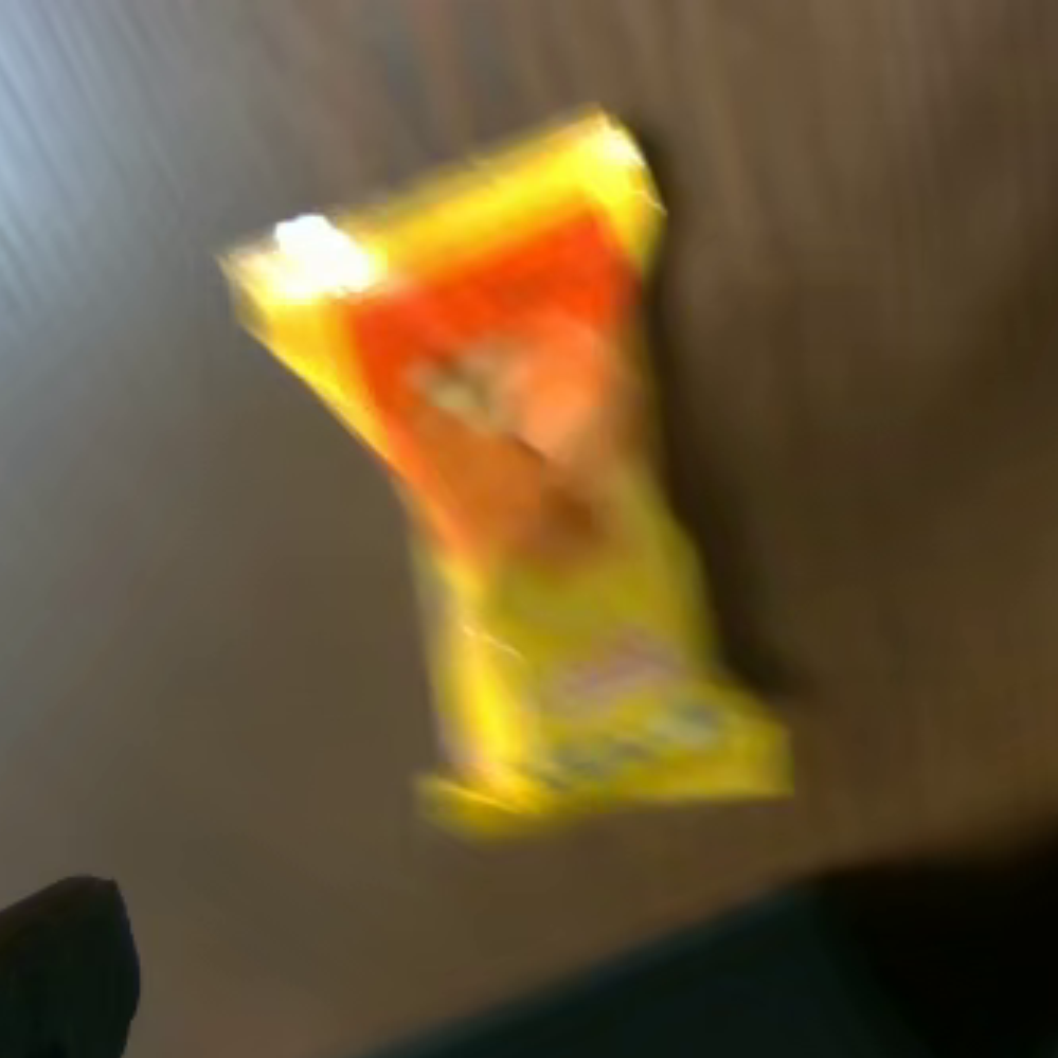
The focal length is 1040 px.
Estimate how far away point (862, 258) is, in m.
0.192
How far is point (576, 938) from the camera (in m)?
0.244
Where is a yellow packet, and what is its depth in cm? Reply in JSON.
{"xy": [440, 303], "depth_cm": 16.1}
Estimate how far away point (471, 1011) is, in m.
0.246
